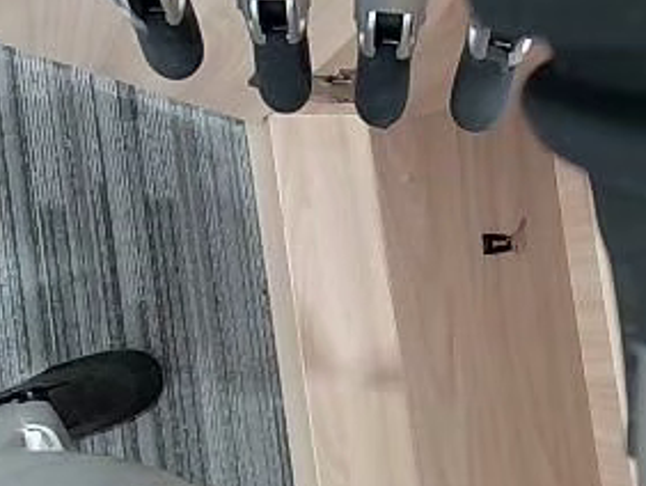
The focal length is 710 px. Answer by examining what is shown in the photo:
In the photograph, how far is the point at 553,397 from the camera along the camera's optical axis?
763 mm

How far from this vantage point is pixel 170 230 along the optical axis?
0.684 metres

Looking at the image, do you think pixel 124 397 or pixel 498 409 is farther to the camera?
pixel 498 409

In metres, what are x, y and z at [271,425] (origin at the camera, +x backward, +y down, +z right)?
(-0.702, 0.181, -0.051)

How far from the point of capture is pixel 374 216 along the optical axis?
70.2cm

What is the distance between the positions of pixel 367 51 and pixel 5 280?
0.535m

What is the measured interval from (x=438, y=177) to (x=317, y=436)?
0.945 ft

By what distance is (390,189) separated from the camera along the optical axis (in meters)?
0.713

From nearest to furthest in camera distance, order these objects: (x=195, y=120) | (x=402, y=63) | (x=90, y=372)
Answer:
(x=402, y=63), (x=90, y=372), (x=195, y=120)

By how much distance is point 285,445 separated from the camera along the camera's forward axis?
0.704 meters

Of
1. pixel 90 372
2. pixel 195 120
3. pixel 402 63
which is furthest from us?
pixel 195 120

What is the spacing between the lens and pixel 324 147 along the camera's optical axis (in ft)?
2.263

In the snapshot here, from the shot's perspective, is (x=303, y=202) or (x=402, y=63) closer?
(x=402, y=63)

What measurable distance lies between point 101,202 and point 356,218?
237 millimetres

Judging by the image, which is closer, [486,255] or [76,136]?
[76,136]

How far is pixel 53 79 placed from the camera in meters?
0.656

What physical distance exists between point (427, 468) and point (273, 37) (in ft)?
1.946

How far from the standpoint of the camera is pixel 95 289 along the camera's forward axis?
64.8 cm

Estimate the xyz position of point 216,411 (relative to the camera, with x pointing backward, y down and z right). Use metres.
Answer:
(-0.681, 0.162, -0.103)

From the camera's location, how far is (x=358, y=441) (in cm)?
66.4

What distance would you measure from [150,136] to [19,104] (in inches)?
4.49

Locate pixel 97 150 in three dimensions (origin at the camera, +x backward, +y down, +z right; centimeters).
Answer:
(-66.5, -8.4, -20.6)
